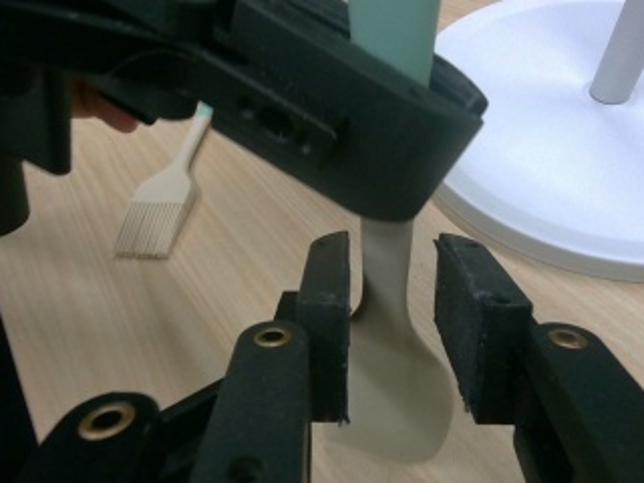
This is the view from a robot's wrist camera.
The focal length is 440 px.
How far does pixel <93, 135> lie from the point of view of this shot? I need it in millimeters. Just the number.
284

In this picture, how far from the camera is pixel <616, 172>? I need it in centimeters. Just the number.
18.3

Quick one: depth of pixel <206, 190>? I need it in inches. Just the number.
9.3

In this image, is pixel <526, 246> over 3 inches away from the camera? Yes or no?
yes

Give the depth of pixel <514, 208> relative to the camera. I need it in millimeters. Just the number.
182

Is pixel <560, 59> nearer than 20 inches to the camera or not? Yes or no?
yes

